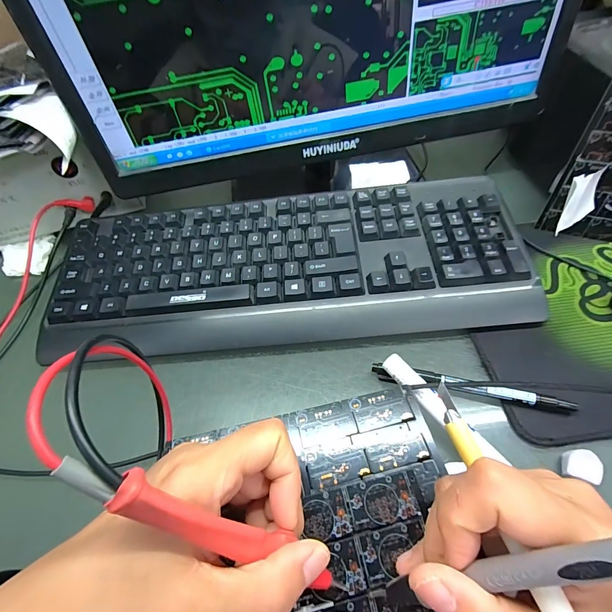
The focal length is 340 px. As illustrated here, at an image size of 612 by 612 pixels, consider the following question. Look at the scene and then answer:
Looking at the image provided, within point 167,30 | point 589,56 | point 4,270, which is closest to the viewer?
point 167,30

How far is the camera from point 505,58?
0.303 m

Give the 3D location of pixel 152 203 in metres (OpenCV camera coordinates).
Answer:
(-0.194, -0.130, 0.424)

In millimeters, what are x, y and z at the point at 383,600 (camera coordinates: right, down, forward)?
(38, 144, 164)

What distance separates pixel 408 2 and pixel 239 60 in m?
0.141

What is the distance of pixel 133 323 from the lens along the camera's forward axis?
0.299m

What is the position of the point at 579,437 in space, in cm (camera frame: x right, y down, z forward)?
(19.0, 9.1, 23.3)

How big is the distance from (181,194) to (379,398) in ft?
1.172

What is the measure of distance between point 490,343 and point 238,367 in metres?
0.213

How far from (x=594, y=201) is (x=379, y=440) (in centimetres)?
29.9

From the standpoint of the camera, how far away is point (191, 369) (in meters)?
0.291

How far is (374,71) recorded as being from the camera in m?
0.296

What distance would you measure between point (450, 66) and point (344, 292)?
0.225 meters

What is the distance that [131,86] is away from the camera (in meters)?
0.282

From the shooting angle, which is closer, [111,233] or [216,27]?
[216,27]

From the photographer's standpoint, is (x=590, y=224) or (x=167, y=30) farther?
(x=590, y=224)

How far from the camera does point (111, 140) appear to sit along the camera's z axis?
0.309 meters

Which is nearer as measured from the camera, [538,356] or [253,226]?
[538,356]

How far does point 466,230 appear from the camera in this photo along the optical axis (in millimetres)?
305

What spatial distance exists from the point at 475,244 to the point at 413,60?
0.558 feet

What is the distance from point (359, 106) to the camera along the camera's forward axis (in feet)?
1.032

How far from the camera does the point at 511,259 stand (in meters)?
0.286

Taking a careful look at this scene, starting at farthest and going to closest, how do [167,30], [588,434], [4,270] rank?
[4,270] > [167,30] > [588,434]
